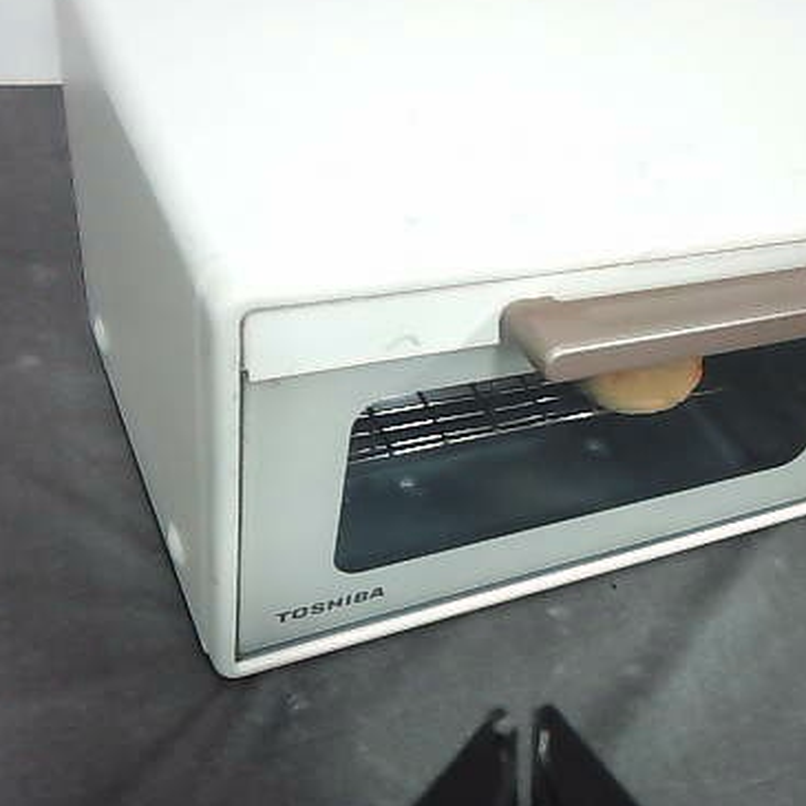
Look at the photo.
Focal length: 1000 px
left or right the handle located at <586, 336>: right
